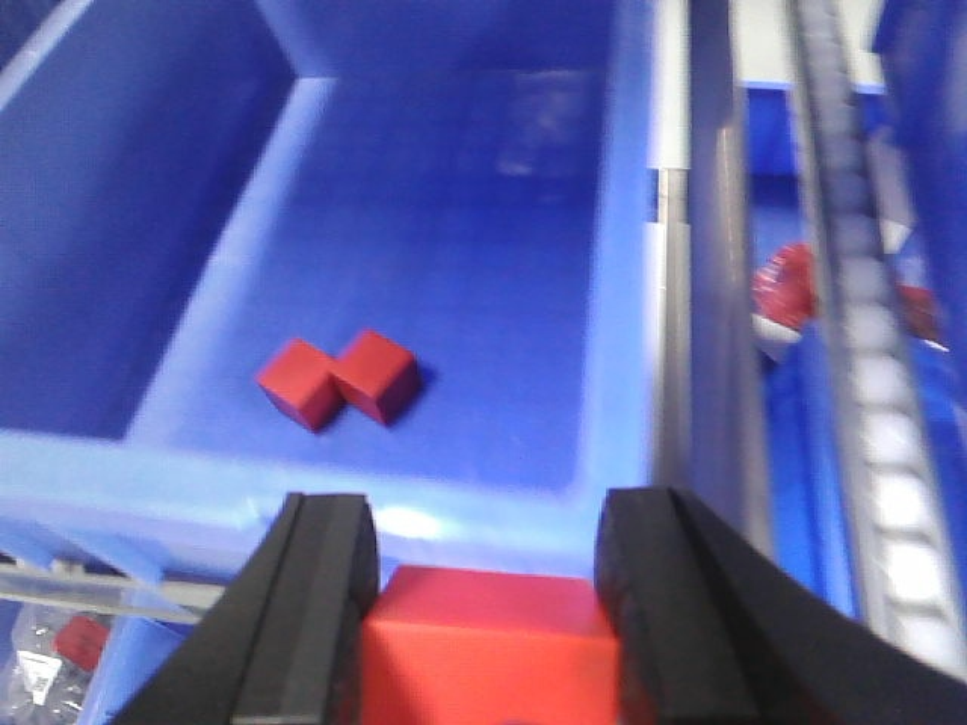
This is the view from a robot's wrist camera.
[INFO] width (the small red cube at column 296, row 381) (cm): 5
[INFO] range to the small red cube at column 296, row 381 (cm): 43
